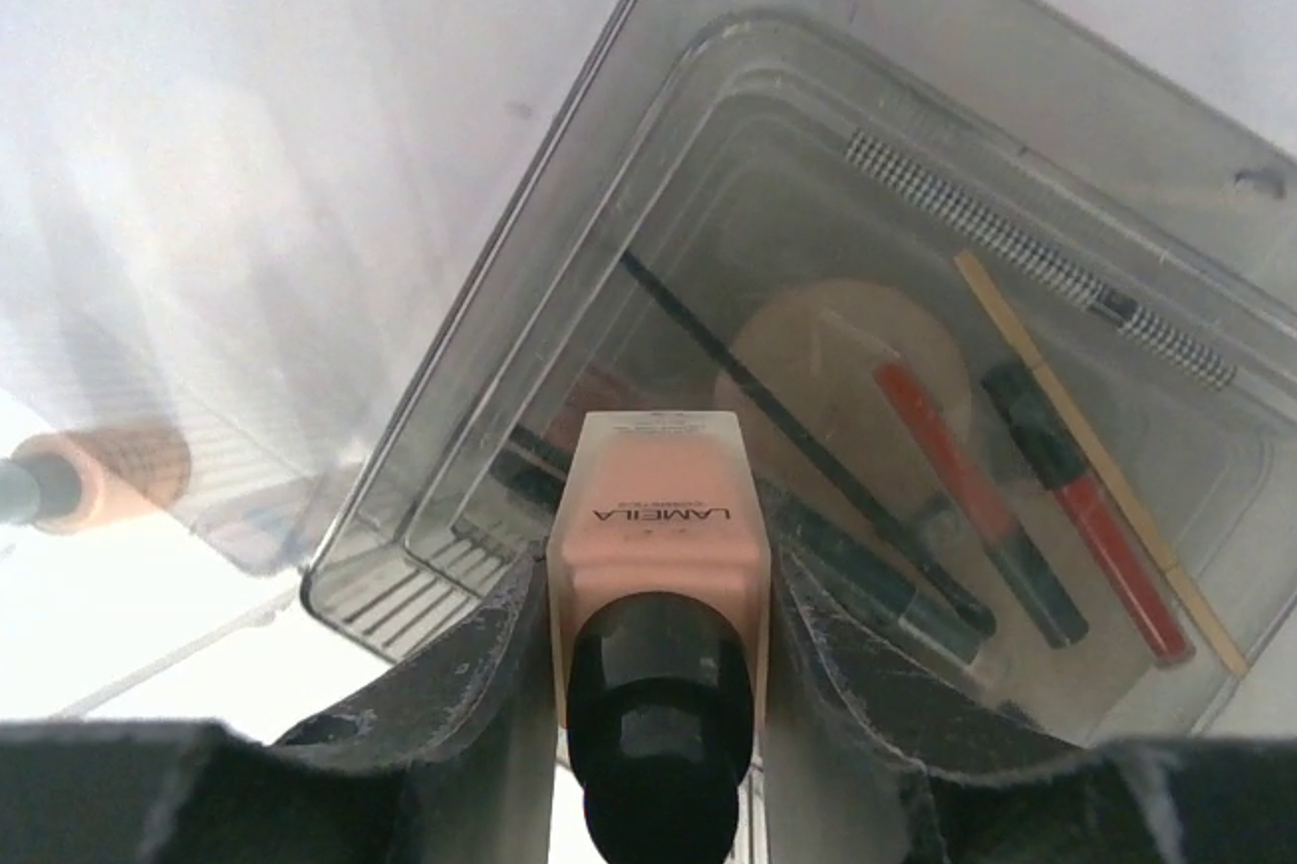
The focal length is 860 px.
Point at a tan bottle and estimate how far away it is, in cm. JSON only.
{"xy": [80, 479], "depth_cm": 29.5}
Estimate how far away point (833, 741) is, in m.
0.081
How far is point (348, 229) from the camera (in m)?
0.330
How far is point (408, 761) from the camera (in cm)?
5.7
